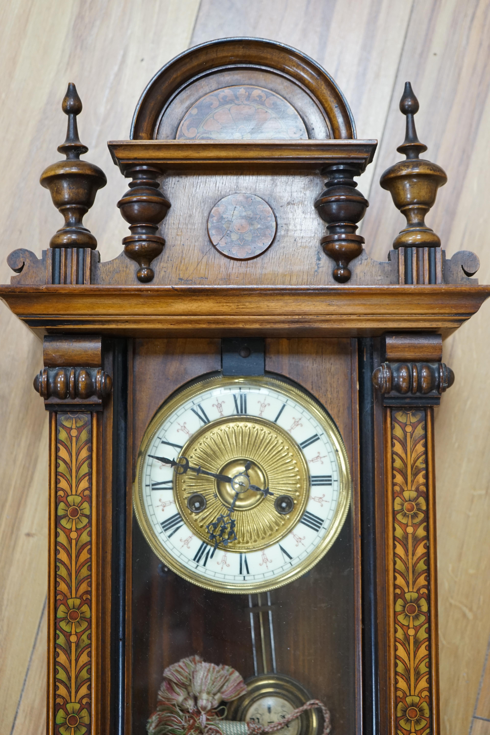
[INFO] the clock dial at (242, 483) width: 17.6 cm
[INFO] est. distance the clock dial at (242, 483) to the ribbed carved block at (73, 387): 15.7 cm
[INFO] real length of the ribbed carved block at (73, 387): 6.1 cm
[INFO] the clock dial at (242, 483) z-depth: 89.7 cm
